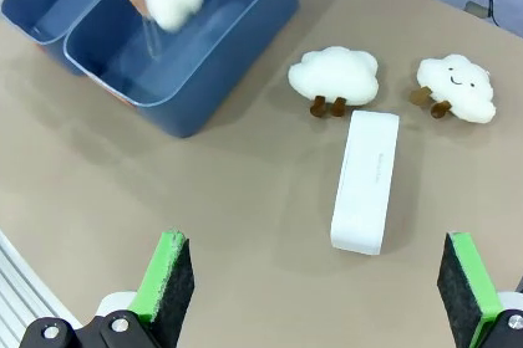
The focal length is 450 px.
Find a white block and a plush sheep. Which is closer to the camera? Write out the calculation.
White block: at (366, 172), depth: about 41.4 cm
Plush sheep: at (333, 75), depth: about 50.0 cm
Comparison: 41.4 < 50.0
Closer to the camera: white block
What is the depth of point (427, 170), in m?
0.480
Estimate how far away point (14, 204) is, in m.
0.518
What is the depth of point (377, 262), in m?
0.441
